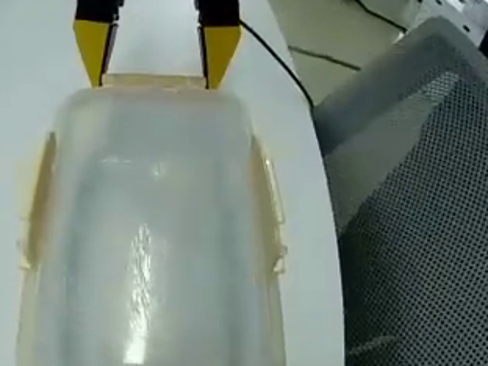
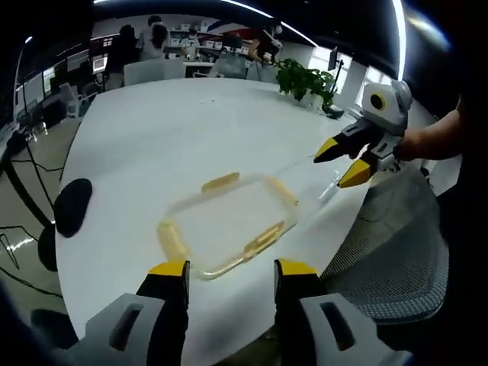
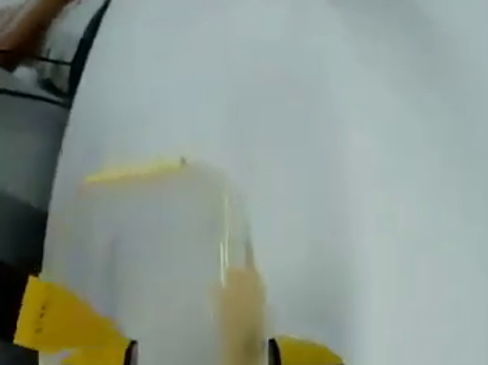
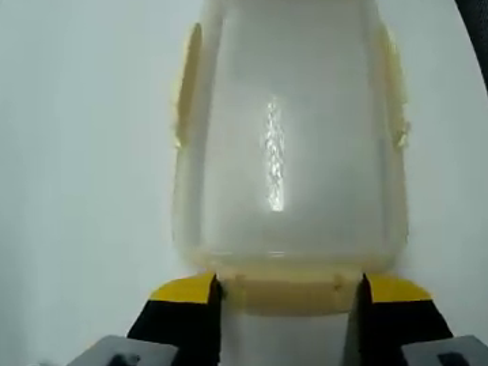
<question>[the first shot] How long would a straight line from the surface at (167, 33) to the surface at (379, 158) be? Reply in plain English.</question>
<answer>About 0.267 meters.</answer>
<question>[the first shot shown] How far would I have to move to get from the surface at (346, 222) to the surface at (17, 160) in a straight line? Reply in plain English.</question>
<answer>I'd say 0.298 meters.</answer>
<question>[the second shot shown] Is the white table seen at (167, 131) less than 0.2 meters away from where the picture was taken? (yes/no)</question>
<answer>No</answer>
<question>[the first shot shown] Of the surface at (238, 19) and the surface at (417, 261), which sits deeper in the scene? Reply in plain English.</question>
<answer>The surface at (417, 261) is further.</answer>
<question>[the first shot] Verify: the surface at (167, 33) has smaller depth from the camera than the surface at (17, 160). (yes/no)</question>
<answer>No</answer>
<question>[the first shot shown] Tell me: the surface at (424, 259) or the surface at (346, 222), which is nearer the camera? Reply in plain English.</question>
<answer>The surface at (424, 259), by the look of it.</answer>
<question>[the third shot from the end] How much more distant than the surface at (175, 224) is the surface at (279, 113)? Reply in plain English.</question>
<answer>By about 0.368 meters.</answer>
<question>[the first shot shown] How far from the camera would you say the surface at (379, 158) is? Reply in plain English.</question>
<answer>It's about 0.295 meters away.</answer>
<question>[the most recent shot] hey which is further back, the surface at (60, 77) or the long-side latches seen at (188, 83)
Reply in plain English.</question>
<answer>My answer is the surface at (60, 77).</answer>
